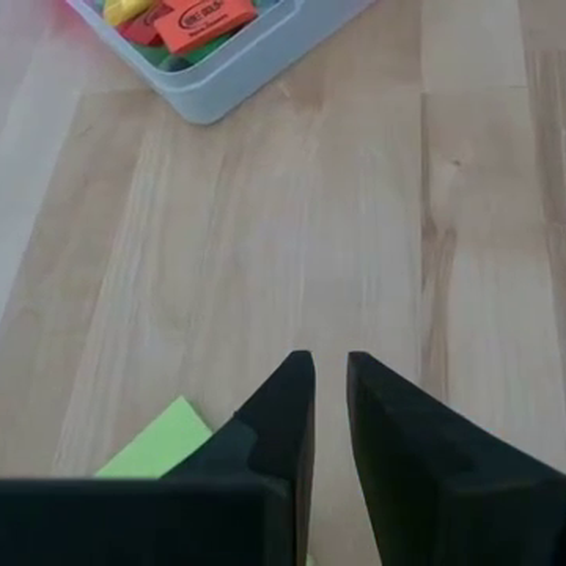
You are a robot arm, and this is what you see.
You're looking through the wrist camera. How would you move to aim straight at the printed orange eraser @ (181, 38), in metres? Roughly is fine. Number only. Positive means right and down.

-0.06, -0.09

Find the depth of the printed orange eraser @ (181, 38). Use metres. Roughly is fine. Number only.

0.25

